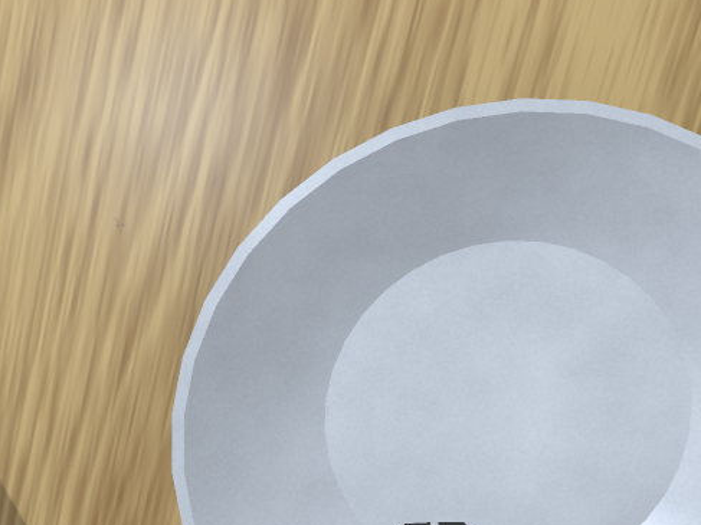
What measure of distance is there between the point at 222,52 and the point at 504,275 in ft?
0.304

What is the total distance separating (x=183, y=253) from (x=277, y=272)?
0.031 metres

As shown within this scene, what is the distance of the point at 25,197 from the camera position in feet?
0.819

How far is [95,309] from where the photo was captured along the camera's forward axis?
25.8 cm

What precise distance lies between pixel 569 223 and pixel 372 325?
0.058 metres

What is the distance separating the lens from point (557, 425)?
0.265m

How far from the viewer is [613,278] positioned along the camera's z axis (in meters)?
0.256

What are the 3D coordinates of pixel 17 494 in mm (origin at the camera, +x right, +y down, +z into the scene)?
(-93, 64, 270)

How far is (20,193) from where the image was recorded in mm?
249

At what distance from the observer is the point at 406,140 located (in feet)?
0.739

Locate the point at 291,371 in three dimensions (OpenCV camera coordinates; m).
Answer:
(-0.015, 0.029, 0.254)

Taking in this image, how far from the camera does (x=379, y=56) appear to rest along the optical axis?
9.59 inches

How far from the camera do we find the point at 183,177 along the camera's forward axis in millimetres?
250

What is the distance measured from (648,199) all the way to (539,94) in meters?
0.038

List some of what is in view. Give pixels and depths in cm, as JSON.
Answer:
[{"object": "plate", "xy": [527, 364], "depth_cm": 26.1}]
